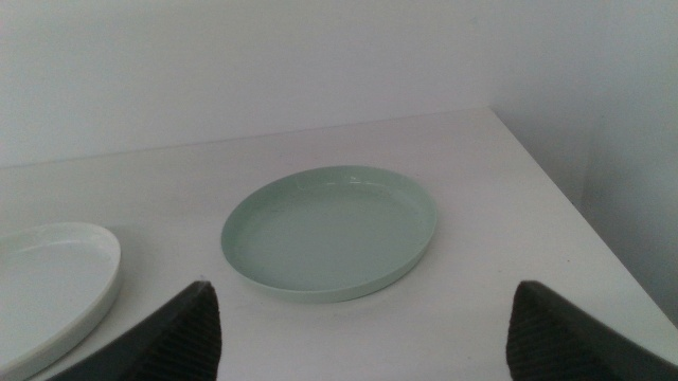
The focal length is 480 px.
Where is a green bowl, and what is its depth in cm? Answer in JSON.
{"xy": [331, 230], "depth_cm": 43.1}
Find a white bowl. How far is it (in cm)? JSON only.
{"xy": [48, 280], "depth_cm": 40.4}
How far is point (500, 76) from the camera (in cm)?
61.7
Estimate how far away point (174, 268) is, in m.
0.41
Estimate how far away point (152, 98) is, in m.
0.61
